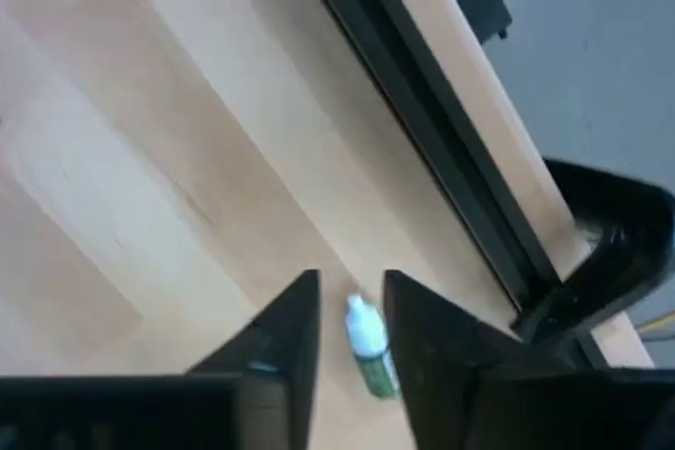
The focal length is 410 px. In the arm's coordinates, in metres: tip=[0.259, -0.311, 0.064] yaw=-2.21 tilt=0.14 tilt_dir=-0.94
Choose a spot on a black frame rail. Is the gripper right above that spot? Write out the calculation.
Black frame rail: at (460, 164)
Going straight down, the gripper lands at: (338, 231)
Gap right in the image ≈ 0.046 m
Gap up in the image ≈ 0.030 m
Image right, in the arm's axes = (cos(yaw), sin(yaw)) = (cos(-2.21), sin(-2.21)) = (-0.597, -0.803)
Image up, in the arm's axes = (-sin(yaw), cos(yaw)) = (0.803, -0.597)
Move = gap right * image right + gap up * image up = 0.046 * (-0.597, -0.803) + 0.030 * (0.803, -0.597) = (-0.003, -0.055) m
Target = tip + move = (0.259, -0.311) + (-0.003, -0.055) = (0.256, -0.366) m
Distance to move = sqrt((-0.003)^2 + (-0.055)^2) = 0.055 m
Lined up (within 0.02 m)? 0.055 >= 0.02, so no
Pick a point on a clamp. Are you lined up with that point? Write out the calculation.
Clamp: at (616, 251)
Going straight down, the gripper lands at: (338, 231)
Gap right in the image ≈ 0.110 m
Gap up in the image ≈ -0.003 m
Image right, in the arm's axes = (cos(yaw), sin(yaw)) = (cos(-2.21), sin(-2.21)) = (-0.597, -0.803)
Image up, in the arm's axes = (-sin(yaw), cos(yaw)) = (0.803, -0.597)
Move = gap right * image right + gap up * image up = 0.110 * (-0.597, -0.803) + (-0.003) * (0.803, -0.597) = (-0.068, -0.087) m
Target = tip + move = (0.259, -0.311) + (-0.068, -0.087) = (0.191, -0.398) m
Distance to move = sqrt((-0.068)^2 + (-0.087)^2) = 0.110 m
Lined up (within 0.02 m)? 0.110 >= 0.02, so no
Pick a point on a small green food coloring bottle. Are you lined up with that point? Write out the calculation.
Small green food coloring bottle: at (371, 350)
Going straight down, the gripper lands at: (338, 231)
Gap right in the image ≈ 0.017 m
Gap up in the image ≈ -0.057 m
Image right, in the arm's axes = (cos(yaw), sin(yaw)) = (cos(-2.21), sin(-2.21)) = (-0.597, -0.803)
Image up, in the arm's axes = (-sin(yaw), cos(yaw)) = (0.803, -0.597)
Move = gap right * image right + gap up * image up = 0.017 * (-0.597, -0.803) + (-0.057) * (0.803, -0.597) = (-0.056, 0.020) m
Target = tip + move = (0.259, -0.311) + (-0.056, 0.020) = (0.203, -0.291) m
Distance to move = sqrt((-0.056)^2 + 0.020^2) = 0.059 m
Lined up (within 0.02 m)? 0.059 >= 0.02, so no
